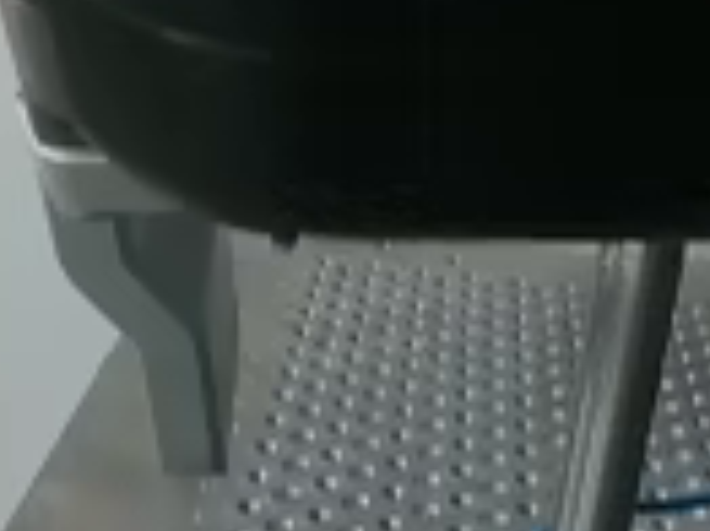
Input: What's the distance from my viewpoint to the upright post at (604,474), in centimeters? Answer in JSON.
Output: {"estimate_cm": 23.7}
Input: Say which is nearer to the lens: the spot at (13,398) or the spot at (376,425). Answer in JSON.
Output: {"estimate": "spot at (376,425)"}
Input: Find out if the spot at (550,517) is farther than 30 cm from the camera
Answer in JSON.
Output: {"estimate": true}
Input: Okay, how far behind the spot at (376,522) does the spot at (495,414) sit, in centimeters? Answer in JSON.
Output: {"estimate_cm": 7.9}
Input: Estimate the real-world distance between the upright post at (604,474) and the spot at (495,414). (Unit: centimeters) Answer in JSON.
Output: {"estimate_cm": 30.3}
